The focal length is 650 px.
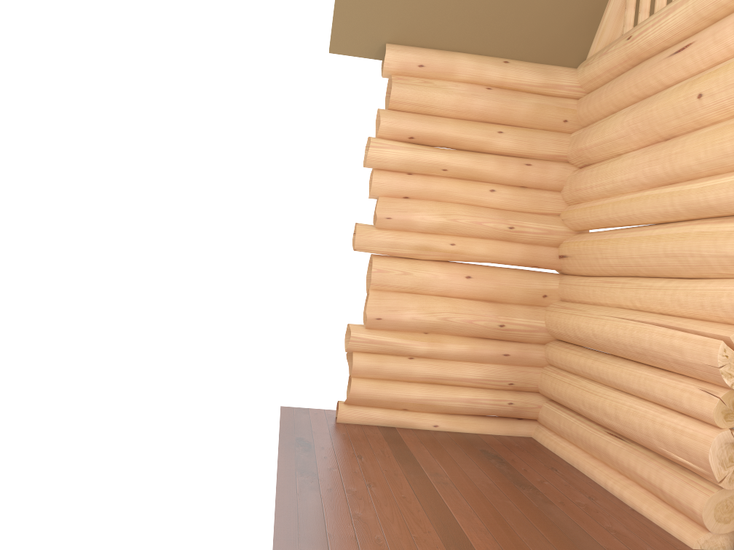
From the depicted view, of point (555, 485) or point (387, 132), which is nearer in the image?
point (555, 485)

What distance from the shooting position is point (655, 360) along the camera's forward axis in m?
5.39

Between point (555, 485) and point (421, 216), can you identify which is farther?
point (421, 216)

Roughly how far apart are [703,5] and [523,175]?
2595 millimetres

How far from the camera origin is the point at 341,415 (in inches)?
292

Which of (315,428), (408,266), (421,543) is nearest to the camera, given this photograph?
(421,543)

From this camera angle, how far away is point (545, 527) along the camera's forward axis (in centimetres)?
475

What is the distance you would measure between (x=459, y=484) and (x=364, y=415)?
2.05 m

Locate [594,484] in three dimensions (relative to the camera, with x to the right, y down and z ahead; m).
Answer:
(2.11, 1.94, 5.98)

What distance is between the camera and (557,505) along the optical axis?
5.29m

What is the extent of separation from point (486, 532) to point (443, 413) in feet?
10.1

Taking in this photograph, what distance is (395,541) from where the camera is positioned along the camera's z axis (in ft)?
13.9

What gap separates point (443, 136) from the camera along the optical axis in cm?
738

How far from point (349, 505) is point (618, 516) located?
2187 mm

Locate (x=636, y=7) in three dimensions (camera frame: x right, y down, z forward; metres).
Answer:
(3.01, -2.99, 7.21)

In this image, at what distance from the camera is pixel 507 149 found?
750 centimetres

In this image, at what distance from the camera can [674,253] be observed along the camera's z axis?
5.37 metres

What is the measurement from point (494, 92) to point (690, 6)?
237 centimetres

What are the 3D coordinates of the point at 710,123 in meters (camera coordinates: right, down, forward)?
(2.77, -1.22, 5.20)

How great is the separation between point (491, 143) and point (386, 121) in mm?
1246

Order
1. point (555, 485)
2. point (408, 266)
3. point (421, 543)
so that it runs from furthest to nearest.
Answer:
point (408, 266) → point (555, 485) → point (421, 543)

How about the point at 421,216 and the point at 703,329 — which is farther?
the point at 421,216

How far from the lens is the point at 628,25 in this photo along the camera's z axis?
6.87 m
